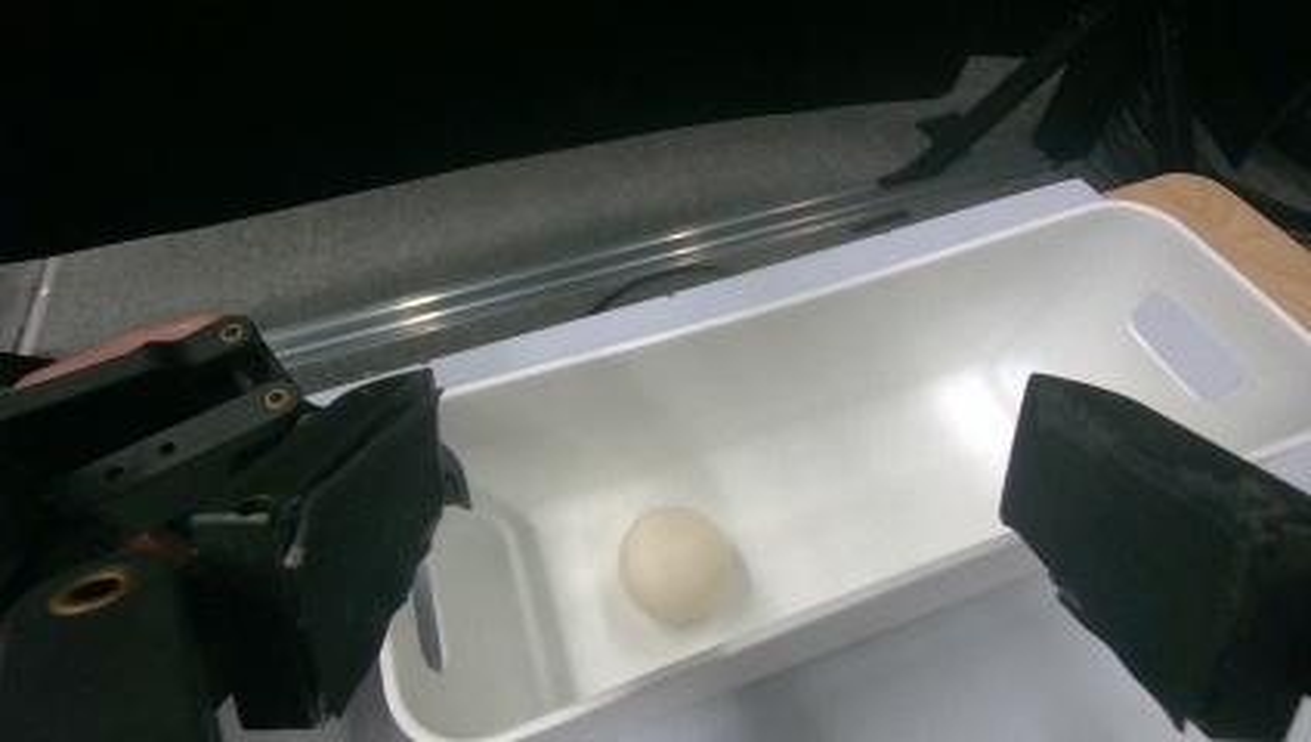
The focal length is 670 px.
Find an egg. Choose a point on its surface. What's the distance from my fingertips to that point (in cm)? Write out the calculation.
Where the fingertips would meet: pixel (707, 409), depth ≈ 11.2 cm
Egg: pixel (675, 564), depth ≈ 26.6 cm
Ahead = object depth - fingertip depth = 26.6 - 11.2 = 15.4 cm
Right of the fingertips ≈ 0.0 cm
Down from the fingertips ≈ 7.0 cm
Total distance = sqrt(ahead^2 + right^2 + down^2) = sqrt(15.4^2 + 0.0^2 + 7.0^2) = 16.9 cm
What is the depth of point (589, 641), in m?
0.253
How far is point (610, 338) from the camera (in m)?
0.334
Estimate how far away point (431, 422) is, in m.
0.082
